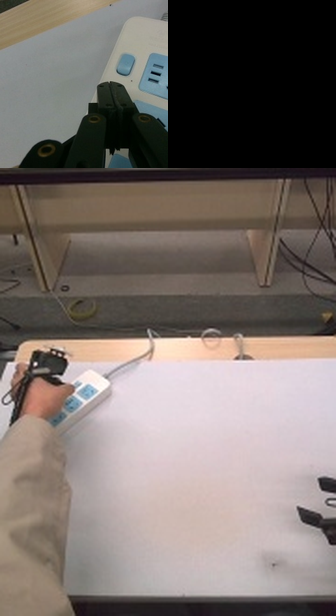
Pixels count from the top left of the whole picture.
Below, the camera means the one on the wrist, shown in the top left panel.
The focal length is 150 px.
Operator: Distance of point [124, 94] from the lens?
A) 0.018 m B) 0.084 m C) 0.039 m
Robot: B
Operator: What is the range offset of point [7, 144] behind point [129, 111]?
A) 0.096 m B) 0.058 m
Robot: A
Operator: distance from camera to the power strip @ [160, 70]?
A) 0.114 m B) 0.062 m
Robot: A
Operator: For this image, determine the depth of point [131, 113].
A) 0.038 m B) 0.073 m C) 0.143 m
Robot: B
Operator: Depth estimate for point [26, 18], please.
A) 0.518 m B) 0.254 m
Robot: B
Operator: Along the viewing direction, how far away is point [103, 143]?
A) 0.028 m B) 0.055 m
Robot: B
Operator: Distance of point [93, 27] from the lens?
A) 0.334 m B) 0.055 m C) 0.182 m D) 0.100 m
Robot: C
